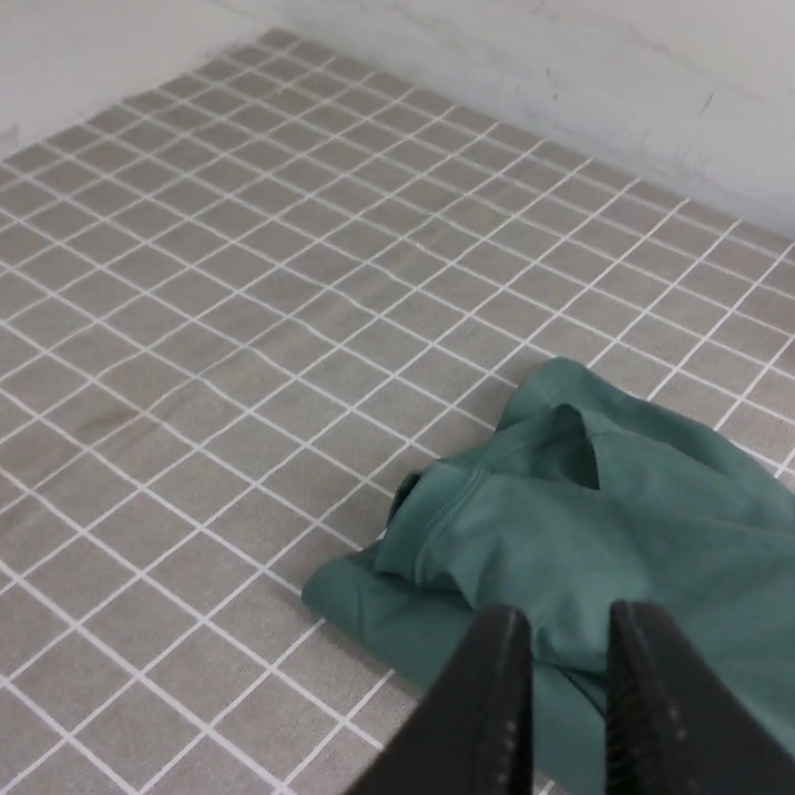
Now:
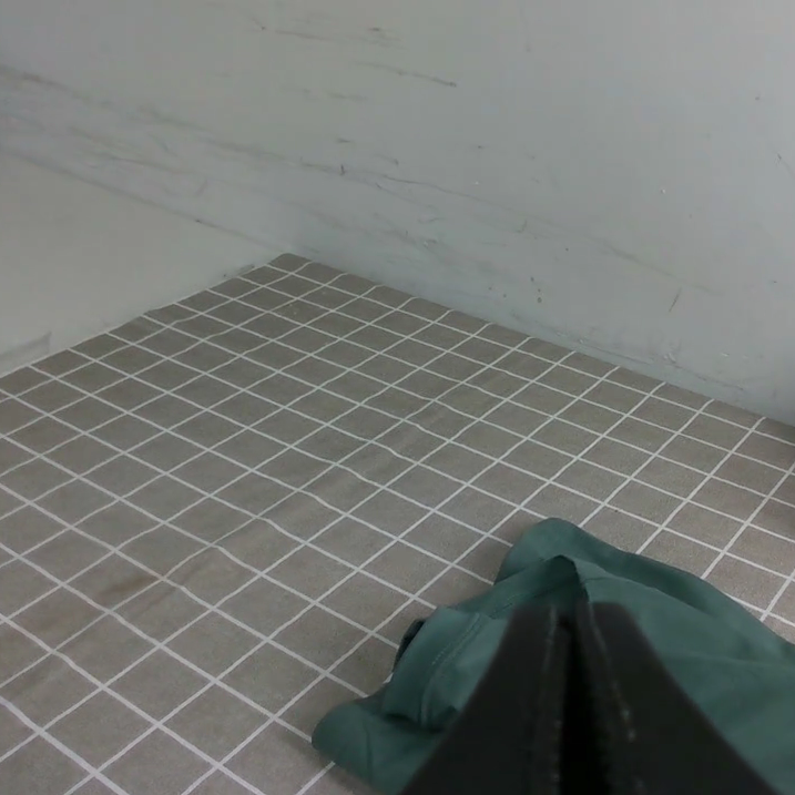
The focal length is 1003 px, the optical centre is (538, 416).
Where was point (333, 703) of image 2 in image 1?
[325, 556]
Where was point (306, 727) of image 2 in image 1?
[296, 581]
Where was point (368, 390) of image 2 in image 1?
[365, 200]
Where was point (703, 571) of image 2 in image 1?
[717, 421]
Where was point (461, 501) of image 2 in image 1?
[463, 334]
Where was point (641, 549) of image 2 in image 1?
[653, 394]
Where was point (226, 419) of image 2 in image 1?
[210, 231]
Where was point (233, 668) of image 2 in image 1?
[220, 514]
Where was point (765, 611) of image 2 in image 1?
[781, 466]
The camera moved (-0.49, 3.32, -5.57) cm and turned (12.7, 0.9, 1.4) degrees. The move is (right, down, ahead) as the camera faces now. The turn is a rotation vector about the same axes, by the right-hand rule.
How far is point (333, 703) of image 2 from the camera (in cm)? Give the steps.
Same point in image 1: (325, 556)
Lens distortion: small
Without the rotation = (325, 556) rotated by (-12.7, -0.9, -1.4) degrees = (302, 801)
Shift in y = 801 - 703 = 98 px
Pixels from centre = 801 - 416 = 385 px
Depth = (focal length * move down - pixels from centre * move ahead) / shift = (1003 * 3.32 - 385 * (-5.57)) / 98 = (3329.96 - (-2144.45)) / 98 = 5474.41 / 98 = 55.9 cm
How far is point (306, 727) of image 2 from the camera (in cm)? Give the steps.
Same point in image 1: (296, 581)
Lens distortion: small
Without the rotation = (296, 581) rotated by (-12.7, -0.9, -1.4) degrees = (270, 830)
Shift in y = 830 - 727 = 103 px
Pixels from centre = 830 - 416 = 414 px
Depth = (focal length * move down - pixels from centre * move ahead) / shift = (1003 * 3.32 - 414 * (-5.57)) / 103 = (3329.96 - (-2305.98)) / 103 = 5635.94 / 103 = 54.7 cm
